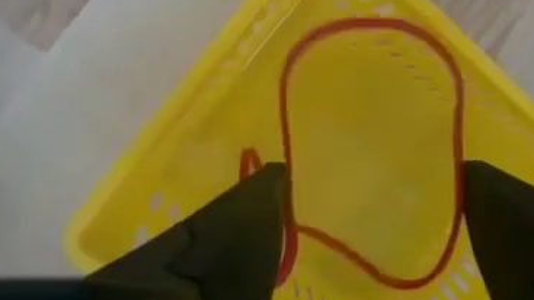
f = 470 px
> From the tips of the fingers, how far is it to the yellow basket at pixel 373,143? [centimetres]
8.3 centimetres
